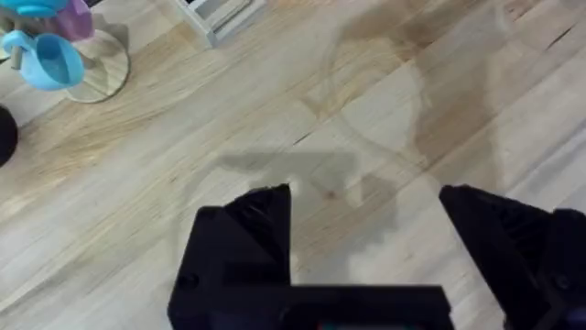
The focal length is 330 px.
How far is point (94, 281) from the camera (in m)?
0.417
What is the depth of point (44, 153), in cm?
43.1
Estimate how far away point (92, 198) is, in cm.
42.8
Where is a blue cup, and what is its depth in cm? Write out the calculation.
Position in the image: (51, 67)
Edges: (40, 88), (45, 34)
Size in the image = √((45 - 40)² + (88 - 34)²) = 54 px
Physical size ≈ 5.6 cm
Distance from the camera = focal length · physical size / size in the image = 330 · 5.6 / 54 = 34.2 cm
